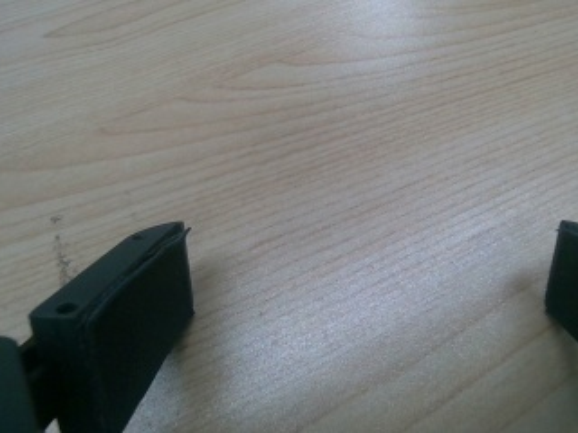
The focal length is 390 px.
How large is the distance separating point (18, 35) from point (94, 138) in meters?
0.064

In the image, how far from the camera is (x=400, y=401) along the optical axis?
0.282ft

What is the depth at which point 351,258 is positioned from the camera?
10.2 cm

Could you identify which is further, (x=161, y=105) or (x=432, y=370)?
(x=161, y=105)

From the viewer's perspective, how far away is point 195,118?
0.424ft

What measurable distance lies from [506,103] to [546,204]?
38mm

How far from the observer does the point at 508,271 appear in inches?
3.79

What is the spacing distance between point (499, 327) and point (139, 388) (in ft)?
0.260

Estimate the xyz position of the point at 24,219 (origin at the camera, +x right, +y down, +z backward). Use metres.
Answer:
(-0.075, 0.001, -0.118)

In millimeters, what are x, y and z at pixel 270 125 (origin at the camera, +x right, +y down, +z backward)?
(-6, -29, -125)

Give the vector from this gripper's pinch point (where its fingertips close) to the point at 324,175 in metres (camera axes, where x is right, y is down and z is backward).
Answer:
(-0.010, -0.019, -0.003)

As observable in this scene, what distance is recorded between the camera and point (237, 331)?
0.319 feet

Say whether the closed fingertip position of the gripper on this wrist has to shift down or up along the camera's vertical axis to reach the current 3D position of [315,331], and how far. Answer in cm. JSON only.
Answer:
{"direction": "down", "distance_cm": 2.0}

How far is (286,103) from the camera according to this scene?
0.422 ft

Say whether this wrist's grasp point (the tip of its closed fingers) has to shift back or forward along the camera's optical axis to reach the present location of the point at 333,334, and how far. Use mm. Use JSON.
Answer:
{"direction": "back", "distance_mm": 18}

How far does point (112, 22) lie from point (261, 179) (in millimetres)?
94

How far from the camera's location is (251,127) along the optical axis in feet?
0.412

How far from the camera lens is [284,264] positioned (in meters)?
0.104

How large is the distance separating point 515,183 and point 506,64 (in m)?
0.049

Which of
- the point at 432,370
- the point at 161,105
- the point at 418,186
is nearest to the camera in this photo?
the point at 432,370

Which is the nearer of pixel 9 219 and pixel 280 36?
pixel 9 219

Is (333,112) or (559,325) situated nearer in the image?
(559,325)

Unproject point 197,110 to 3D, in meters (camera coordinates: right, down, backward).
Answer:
(-0.029, -0.034, -0.131)

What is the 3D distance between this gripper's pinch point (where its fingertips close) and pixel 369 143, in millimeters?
31

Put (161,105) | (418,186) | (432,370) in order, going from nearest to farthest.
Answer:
(432,370)
(418,186)
(161,105)

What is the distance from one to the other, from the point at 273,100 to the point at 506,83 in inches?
3.07

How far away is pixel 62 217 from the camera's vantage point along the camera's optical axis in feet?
0.384
